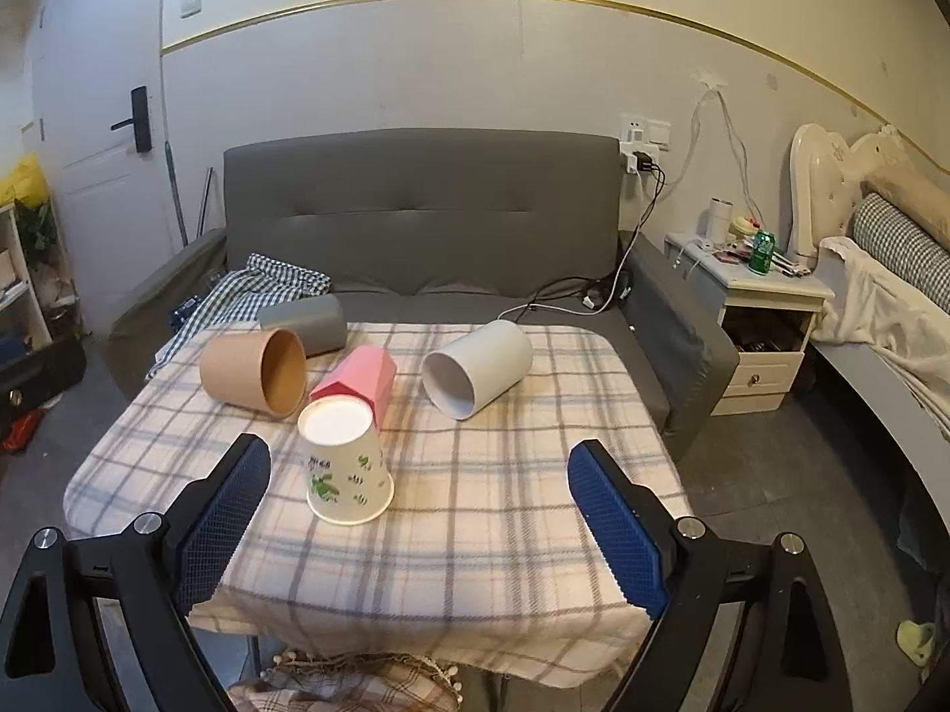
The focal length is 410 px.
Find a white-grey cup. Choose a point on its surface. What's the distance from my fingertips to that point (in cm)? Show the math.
Where the fingertips would meet: at (424, 440), depth: about 12.9 cm
White-grey cup: at (485, 362), depth: about 36.7 cm
Ahead = object depth - fingertip depth = 36.7 - 12.9 = 23.8 cm
Right of the fingertips: about 5.7 cm
Down from the fingertips: about -0.5 cm
Distance = sqrt(ahead^2 + right^2 + down^2) = sqrt(23.8^2 + 5.7^2 + (-0.5)^2) = 24.5 cm
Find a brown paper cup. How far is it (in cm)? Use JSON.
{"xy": [253, 359], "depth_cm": 35.2}
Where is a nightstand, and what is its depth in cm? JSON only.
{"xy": [768, 332], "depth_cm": 94.8}
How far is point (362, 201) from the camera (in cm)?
105.5
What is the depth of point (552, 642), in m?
0.215
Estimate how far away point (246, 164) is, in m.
1.061
